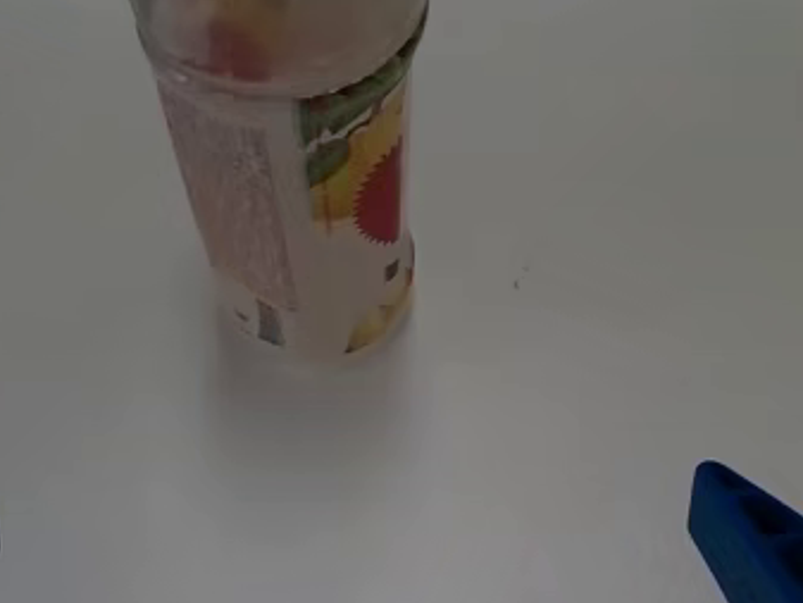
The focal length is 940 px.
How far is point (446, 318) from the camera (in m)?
0.317
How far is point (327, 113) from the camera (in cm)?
20.1
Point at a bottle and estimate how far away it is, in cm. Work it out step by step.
Position in the image: (277, 8)
Edges: (134, 8), (425, 8)
Size in the image = 425 - 134 = 291 px
Actual size ≈ 6.1 cm
Depth = focal length × actual size / size in the image = 940 × 6.1 / 291 = 19.7 cm
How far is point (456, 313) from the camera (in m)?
0.318
